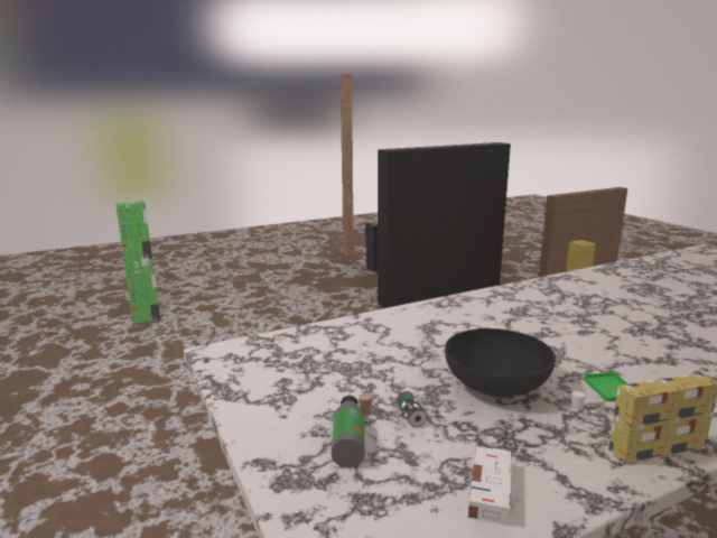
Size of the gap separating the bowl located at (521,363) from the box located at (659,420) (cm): 13.4
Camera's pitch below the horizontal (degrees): 18
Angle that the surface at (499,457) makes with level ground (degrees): 0
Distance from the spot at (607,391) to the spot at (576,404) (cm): 9.8
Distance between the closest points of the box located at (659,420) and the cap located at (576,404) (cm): 10.7
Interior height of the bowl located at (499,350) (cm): 7.0
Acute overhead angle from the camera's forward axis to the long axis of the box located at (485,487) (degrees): 16
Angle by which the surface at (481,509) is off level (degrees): 89
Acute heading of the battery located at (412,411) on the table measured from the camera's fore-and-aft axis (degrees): 15
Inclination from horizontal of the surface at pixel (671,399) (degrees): 90
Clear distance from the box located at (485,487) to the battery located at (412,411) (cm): 11.1
